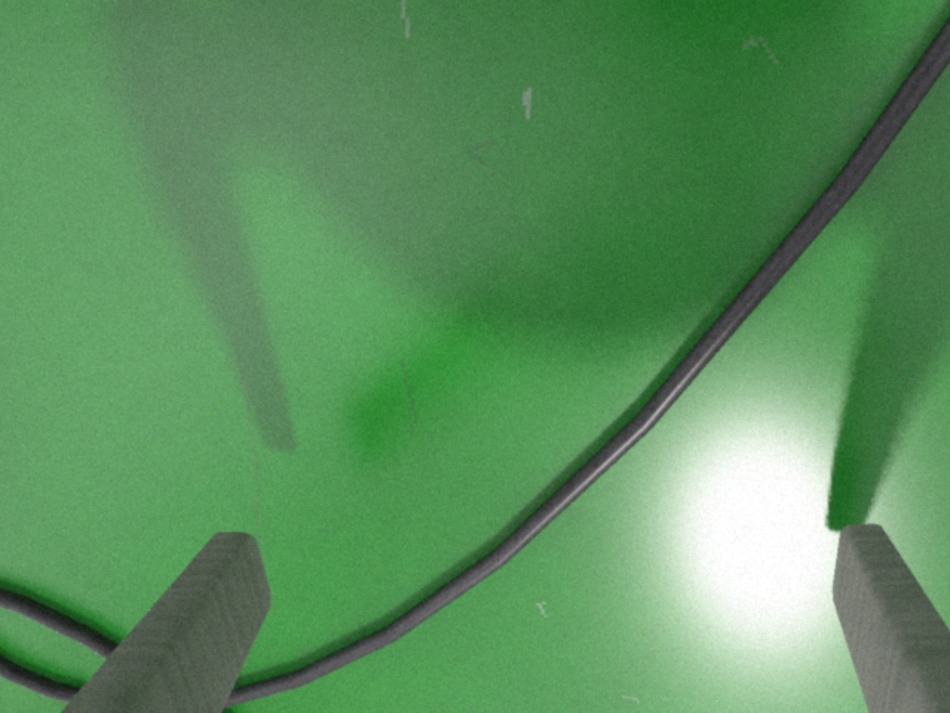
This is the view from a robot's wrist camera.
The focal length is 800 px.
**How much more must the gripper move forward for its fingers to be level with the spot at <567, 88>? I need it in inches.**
Approximately 0.6 inches.

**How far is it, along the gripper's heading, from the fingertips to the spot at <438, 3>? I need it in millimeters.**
Still 18 millimeters.

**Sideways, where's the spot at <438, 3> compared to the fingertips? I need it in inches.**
That's 0.5 inches to the left.

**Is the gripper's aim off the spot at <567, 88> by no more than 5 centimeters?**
No

